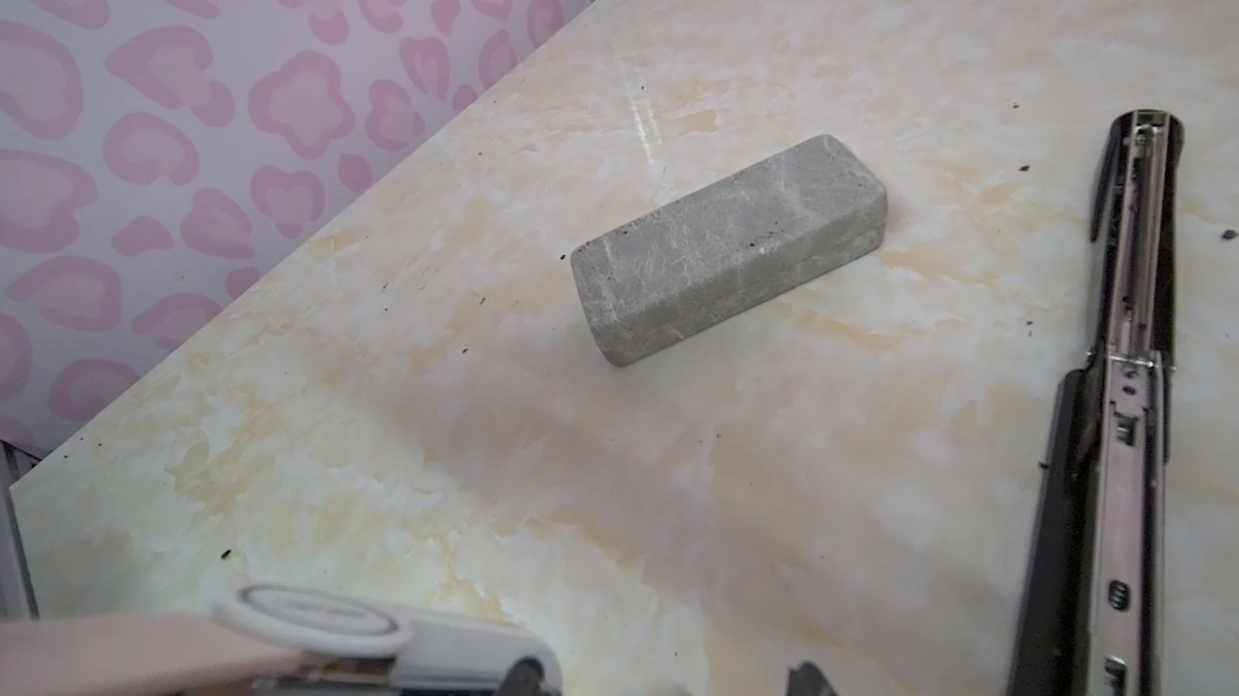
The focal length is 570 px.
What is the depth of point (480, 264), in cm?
40.0
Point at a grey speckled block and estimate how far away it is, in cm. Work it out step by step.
Position in the image: (789, 219)
Edges: (585, 313), (876, 178)
Apparent size = sqrt((876 - 585)^2 + (313 - 178)^2) = 321 px
Actual size ≈ 15.8 cm
Distance from the camera = focal length * actual size / apparent size = 570 * 15.8 / 321 = 28.1 cm
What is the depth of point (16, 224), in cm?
42.9
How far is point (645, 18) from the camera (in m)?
0.569
